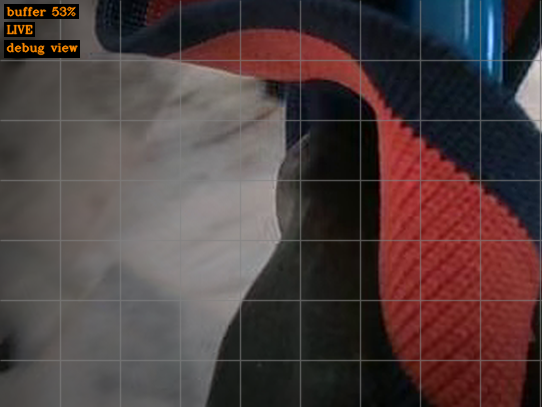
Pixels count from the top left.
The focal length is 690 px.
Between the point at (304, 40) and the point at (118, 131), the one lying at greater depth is the point at (118, 131).
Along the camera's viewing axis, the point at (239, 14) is 7 centimetres out.
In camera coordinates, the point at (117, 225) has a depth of 86 centimetres.
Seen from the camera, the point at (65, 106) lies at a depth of 95 centimetres.
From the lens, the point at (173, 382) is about 77 centimetres away.
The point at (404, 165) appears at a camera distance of 6 centimetres.
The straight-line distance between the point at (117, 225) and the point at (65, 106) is 21 centimetres.
